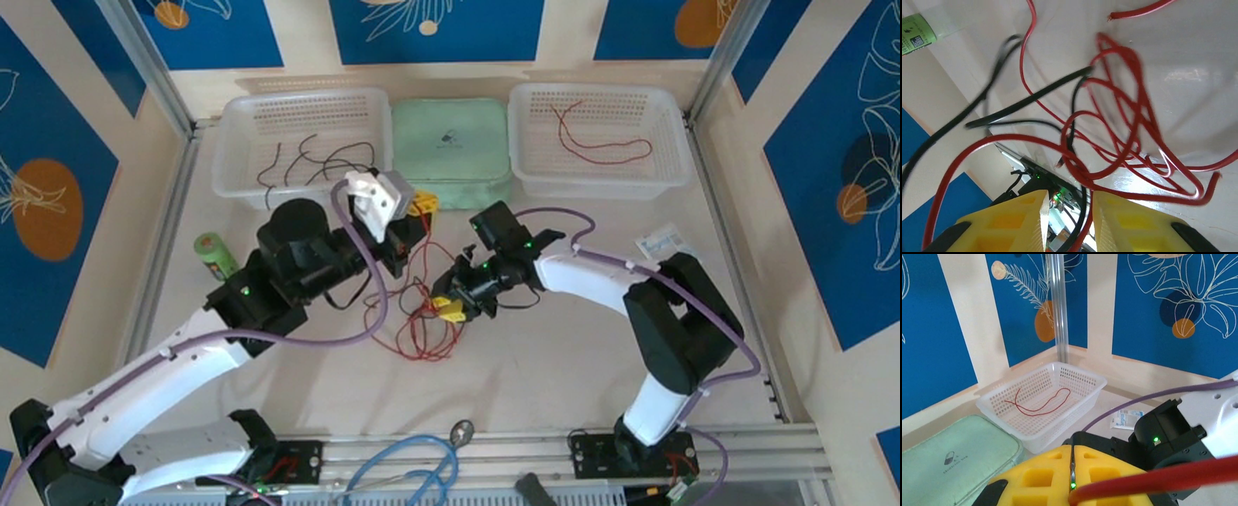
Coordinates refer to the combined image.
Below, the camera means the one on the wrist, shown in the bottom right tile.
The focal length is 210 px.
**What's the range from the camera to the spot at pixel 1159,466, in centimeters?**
19.8 centimeters

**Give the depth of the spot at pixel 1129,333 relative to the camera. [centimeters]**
71.7 centimeters

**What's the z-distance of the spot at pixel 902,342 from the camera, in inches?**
18.4 inches

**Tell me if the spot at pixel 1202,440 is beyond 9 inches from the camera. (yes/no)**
no

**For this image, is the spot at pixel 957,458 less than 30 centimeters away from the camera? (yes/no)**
no

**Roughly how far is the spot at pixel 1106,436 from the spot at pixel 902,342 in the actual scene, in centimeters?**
56.6 centimeters

